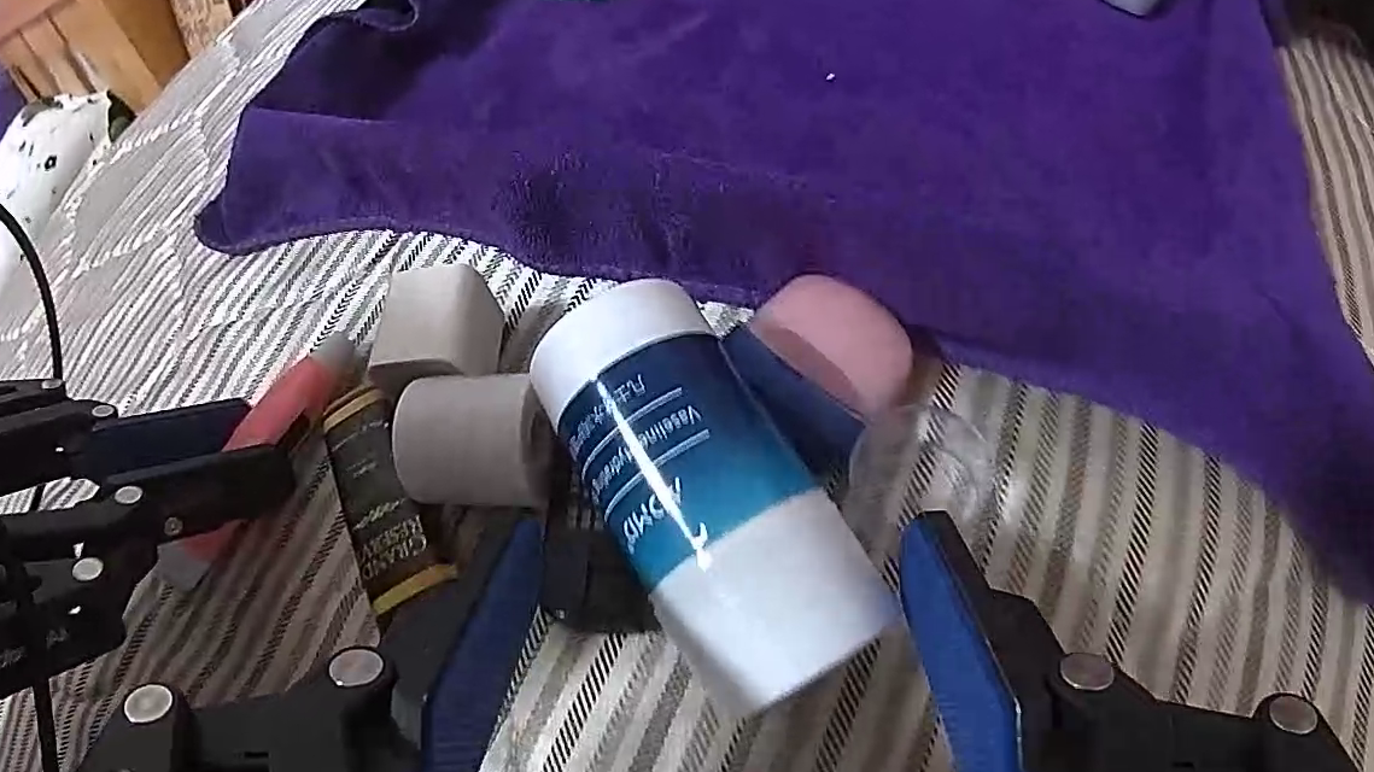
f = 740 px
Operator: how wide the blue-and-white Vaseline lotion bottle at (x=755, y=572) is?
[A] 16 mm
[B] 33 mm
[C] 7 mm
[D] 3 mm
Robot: [B] 33 mm
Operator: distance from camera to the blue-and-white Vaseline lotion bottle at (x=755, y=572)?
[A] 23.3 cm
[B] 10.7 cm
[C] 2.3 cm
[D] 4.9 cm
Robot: [B] 10.7 cm
